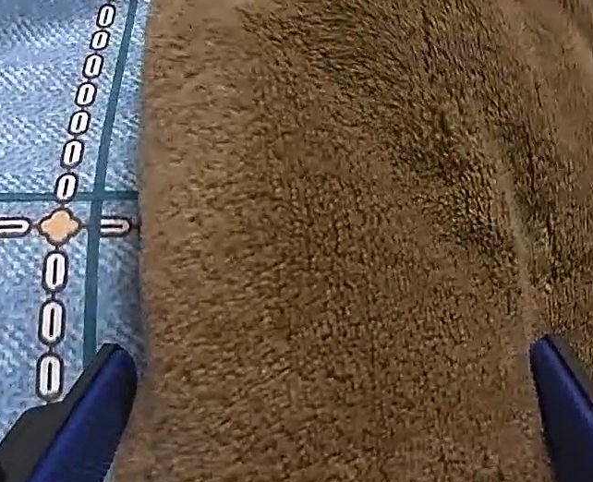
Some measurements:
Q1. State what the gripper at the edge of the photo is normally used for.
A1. It is used for grasping and moving objects.

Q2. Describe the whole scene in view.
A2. A fuzzy brown piece of fabric fills most of the view, lying on a light blue patterned cloth with teal lines, white chain-like links and an orange motif. Two dark blue and black gripper fingers show at the lower left and lower right edges.

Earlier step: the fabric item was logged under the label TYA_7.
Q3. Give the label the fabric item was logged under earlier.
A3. TYA_7

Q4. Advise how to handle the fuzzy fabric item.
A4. Pinch a fold and lift gently.

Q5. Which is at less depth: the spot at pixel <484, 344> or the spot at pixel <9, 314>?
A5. The spot at pixel <484, 344>, I think.

